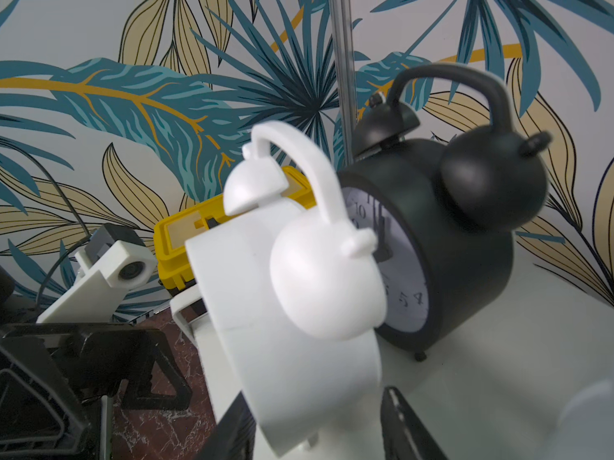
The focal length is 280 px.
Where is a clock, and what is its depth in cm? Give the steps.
Position in the image: (442, 201)
Opposite edges: (345, 168), (513, 244)
Size in pixels = sqrt((513 - 345)**2 + (244 - 168)**2) = 184 px
Real size ~ 7.1 cm
Depth = focal length * real size / size in pixels = 280 * 7.1 / 184 = 10.8 cm
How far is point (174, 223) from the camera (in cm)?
58.1
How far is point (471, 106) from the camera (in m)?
0.465
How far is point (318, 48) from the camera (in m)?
0.631
